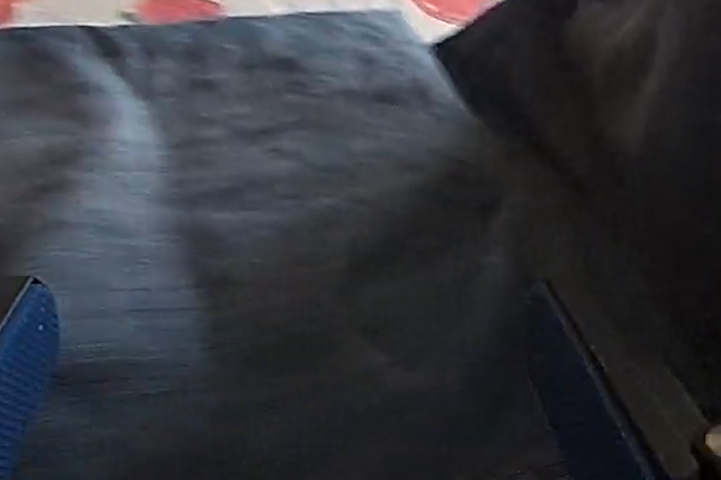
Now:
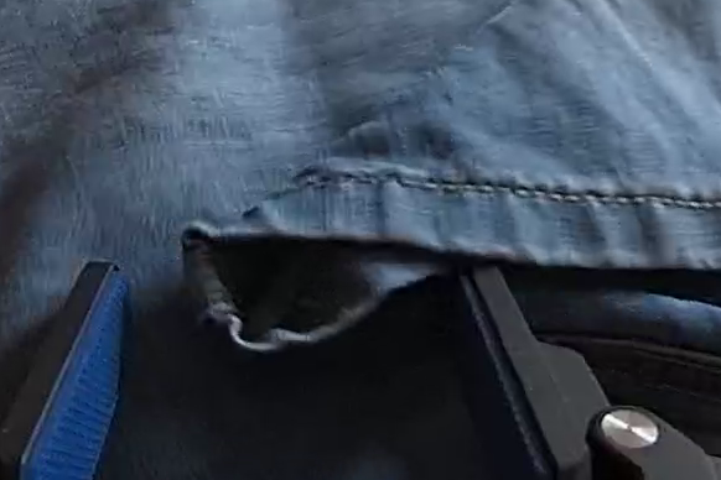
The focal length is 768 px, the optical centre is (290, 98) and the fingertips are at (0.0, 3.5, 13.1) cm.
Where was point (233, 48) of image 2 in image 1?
[126, 184]
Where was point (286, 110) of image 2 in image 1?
[156, 227]
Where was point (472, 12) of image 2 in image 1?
[298, 170]
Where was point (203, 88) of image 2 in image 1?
[103, 206]
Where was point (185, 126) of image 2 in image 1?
[89, 227]
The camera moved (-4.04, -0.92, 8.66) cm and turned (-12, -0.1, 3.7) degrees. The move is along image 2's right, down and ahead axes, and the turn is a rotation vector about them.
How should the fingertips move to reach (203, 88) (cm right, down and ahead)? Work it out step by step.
Same point in image 1: (103, 206)
Lens distortion: too large to triangulate
Depth ≈ 14.4 cm
Right of the camera = (x - centre x) · depth / focal length = (203 - 290) · 14.4 / 768 = -1.6 cm
Down from the camera = (y - centre y) · depth / focal length = (88 - 98) · 14.4 / 768 = -0.2 cm
From the fingertips = (right, down, depth) - fingertips = (-1.6, -0.2, 14.4) - (0.0, 3.5, 13.1) = (-1.6, -3.7, 1.3) cm
Is that point where the fingertips would close? no
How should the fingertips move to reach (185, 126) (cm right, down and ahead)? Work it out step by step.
Same point in image 1: (89, 227)
Lens distortion: too large to triangulate
Depth ≈ 13.8 cm
Right of the camera = (x - centre x) · depth / focal length = (185 - 290) · 13.8 / 768 = -1.9 cm
Down from the camera = (y - centre y) · depth / focal length = (126 - 98) · 13.8 / 768 = 0.5 cm
From the fingertips = (right, down, depth) - fingertips = (-1.9, 0.5, 13.8) - (0.0, 3.5, 13.1) = (-1.9, -3.0, 0.7) cm
Is that point where the fingertips would close? no
